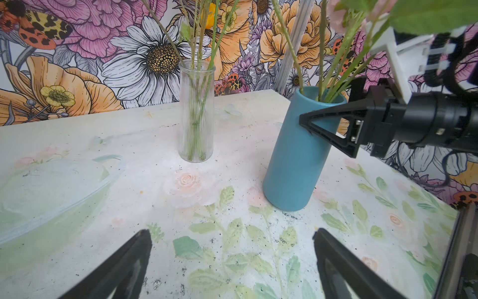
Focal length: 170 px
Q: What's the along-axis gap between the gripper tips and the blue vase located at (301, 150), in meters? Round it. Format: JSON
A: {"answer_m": 0.17}
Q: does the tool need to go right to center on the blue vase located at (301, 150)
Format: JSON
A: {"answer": true}
